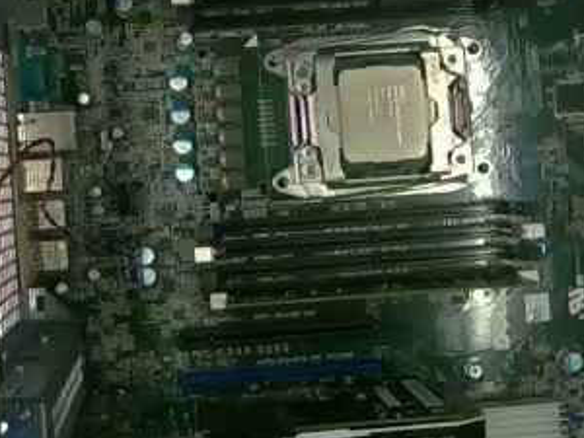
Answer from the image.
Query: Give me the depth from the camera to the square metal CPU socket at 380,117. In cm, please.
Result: 35.7
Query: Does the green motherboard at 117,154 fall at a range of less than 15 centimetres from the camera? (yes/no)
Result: no
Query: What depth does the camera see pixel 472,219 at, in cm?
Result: 37.2
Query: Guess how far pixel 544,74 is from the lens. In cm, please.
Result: 37.5
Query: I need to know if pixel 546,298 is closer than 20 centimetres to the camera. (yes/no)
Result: no
